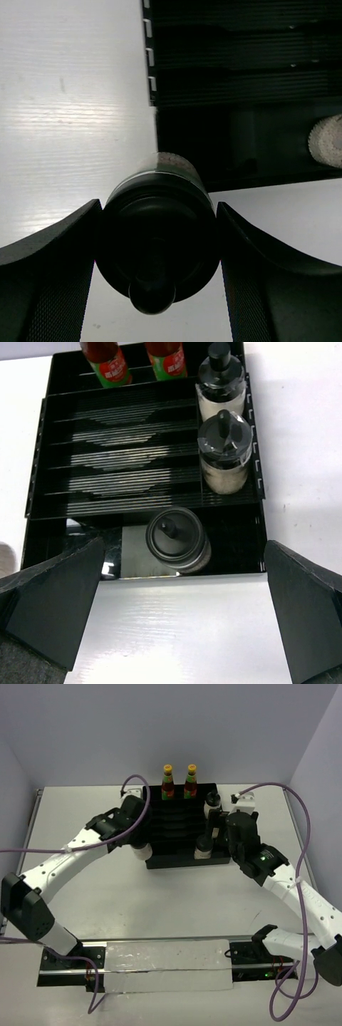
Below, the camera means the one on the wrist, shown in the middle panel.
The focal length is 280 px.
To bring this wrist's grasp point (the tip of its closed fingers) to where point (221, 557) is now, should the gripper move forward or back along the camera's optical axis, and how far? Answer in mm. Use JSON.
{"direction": "forward", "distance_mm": 234}

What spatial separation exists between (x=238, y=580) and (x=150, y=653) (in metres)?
0.149

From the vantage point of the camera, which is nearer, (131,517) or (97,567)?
(97,567)

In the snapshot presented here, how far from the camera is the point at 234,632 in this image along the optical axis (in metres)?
0.354

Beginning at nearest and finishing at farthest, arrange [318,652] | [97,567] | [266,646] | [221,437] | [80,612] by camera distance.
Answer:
1. [318,652]
2. [80,612]
3. [97,567]
4. [221,437]
5. [266,646]

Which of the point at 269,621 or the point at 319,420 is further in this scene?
the point at 319,420

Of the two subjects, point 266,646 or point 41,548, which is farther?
point 41,548

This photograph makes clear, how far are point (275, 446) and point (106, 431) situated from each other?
0.886 ft

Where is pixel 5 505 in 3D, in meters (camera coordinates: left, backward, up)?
(0.269, -0.475, 0.012)

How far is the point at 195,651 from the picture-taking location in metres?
0.358

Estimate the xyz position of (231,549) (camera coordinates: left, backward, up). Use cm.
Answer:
(-8.4, -38.3, -5.1)

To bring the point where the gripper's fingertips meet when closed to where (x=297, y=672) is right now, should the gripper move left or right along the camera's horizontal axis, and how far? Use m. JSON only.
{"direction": "right", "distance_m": 0.040}

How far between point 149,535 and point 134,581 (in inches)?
5.05

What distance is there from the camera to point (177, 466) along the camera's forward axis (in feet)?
1.402

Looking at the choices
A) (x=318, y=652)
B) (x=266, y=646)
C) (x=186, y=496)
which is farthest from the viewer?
(x=186, y=496)

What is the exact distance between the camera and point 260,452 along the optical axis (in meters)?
0.418

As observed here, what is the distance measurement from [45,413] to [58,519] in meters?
0.181

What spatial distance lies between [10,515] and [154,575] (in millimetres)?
260

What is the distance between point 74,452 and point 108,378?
12.9cm

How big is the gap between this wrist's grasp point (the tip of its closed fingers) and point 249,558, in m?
0.251

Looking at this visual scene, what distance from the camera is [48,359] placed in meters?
0.555

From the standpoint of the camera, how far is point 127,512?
1.246 feet

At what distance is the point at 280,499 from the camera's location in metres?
0.391

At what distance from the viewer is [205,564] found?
0.360 meters

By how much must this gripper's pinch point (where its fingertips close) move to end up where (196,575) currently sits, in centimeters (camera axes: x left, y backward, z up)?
(-2.8, -22.8, -6.6)

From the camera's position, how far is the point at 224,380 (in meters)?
0.330

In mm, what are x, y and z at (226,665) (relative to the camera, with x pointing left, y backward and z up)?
(-70, -345, -191)
